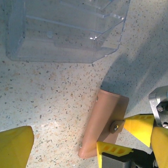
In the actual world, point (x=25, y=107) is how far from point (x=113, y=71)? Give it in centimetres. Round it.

14 centimetres

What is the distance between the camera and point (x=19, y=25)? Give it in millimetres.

133 millimetres

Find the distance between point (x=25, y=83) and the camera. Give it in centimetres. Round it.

15 centimetres

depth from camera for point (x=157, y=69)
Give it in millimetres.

318 millimetres

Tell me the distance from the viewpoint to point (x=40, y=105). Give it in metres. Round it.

0.16 metres

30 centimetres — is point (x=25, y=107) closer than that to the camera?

Yep

